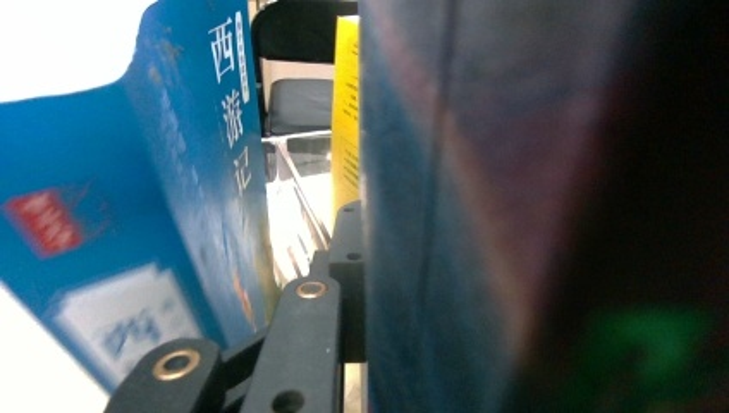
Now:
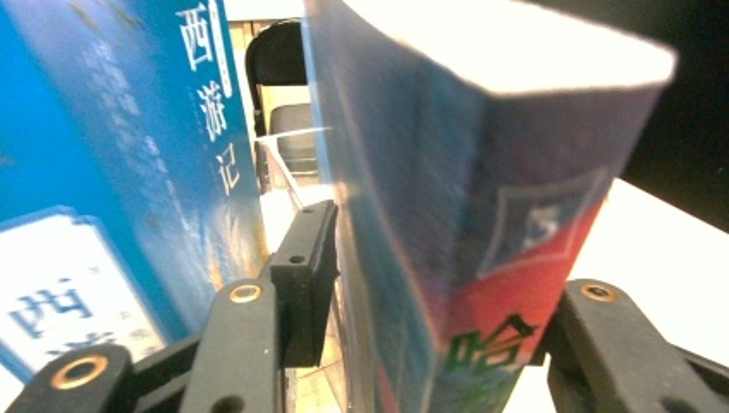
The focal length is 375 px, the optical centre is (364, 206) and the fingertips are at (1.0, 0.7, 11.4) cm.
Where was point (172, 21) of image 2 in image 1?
[206, 40]
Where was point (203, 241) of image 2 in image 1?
[227, 251]
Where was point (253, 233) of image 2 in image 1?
[259, 228]
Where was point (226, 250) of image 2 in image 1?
[240, 252]
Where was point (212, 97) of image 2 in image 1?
[232, 105]
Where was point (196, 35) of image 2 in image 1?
[223, 48]
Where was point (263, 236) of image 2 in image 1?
[267, 230]
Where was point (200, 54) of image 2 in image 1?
[225, 65]
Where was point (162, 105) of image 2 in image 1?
[197, 126]
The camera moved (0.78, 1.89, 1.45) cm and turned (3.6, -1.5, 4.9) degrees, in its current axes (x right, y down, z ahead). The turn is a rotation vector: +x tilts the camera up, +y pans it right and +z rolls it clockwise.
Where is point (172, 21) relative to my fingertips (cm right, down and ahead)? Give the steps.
Match in image 1: (206, 40)
Lens distortion: small
Without the rotation = (206, 40) rotated by (-3.6, 1.5, -4.9) degrees = (209, 82)
Shift in y = 82 − 21 = 61 px
Pixels from centre = 82 − 206 = -124 px
Depth = (focal length × move down − pixels from centre × move ahead) ÷ shift = (375 × 1.89 − (-124) × 1.45) ÷ 61 = (708.75 − (-179.8)) ÷ 61 = 888.55 ÷ 61 = 14.6 cm
Right of the camera ≈ -7.6 cm
Down from the camera ≈ -7.3 cm
Offset = (right, down, depth) − fingertips = (-7.6, -7.3, 14.6) − (1.0, 0.7, 11.4) = (-8.6, -8.0, 3.2) cm
Between the fingers? no
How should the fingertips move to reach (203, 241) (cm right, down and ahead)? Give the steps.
Match in image 1: (227, 251)
Lens distortion: small
Without the rotation = (227, 251) rotated by (-3.6, 1.5, -4.9) degrees = (242, 286)
Shift in y = 286 − 241 = 45 px
Pixels from centre = 286 − 206 = 80 px
Depth = (focal length × move down − pixels from centre × move ahead) ÷ shift = (375 × 1.89 − 80 × 1.45) ÷ 45 = (708.75 − 116) ÷ 45 = 592.75 ÷ 45 = 13.2 cm
Right of the camera = (x − centre x) × depth ÷ focal length = (203 − 364) × 13.2 ÷ 375 = -5.7 cm
Down from the camera = (y − centre y) × depth ÷ focal length = (241 − 206) × 13.2 ÷ 375 = 1.2 cm
Offset = (right, down, depth) − fingertips = (-5.7, 1.2, 13.2) − (1.0, 0.7, 11.4) = (-6.7, 0.5, 1.8) cm
Between the fingers? no
